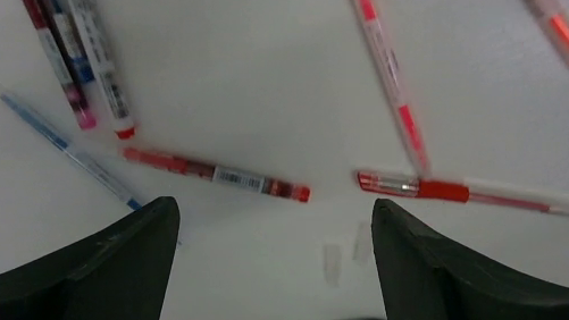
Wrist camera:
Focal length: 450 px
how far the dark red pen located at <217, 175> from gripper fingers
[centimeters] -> 11.7
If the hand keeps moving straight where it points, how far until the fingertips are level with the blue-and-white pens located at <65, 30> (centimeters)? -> 11.0
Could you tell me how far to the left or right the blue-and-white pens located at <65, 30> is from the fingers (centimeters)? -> left by 10.9
